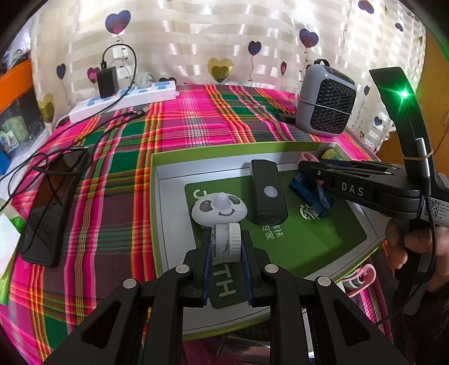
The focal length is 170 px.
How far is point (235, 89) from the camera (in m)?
0.39
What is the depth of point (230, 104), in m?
0.32
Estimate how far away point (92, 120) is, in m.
0.25
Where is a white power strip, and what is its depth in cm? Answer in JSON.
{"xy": [125, 100], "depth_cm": 27.3}
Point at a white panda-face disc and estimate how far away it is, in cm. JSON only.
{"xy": [219, 209], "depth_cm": 12.8}
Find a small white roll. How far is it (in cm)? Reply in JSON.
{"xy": [226, 248], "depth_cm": 10.6}
